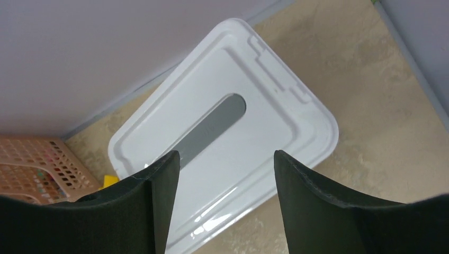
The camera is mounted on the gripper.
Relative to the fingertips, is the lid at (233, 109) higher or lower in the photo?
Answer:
higher
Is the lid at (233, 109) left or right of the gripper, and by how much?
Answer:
0.007 m to the right
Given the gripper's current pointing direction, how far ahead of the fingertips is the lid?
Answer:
0.110 m
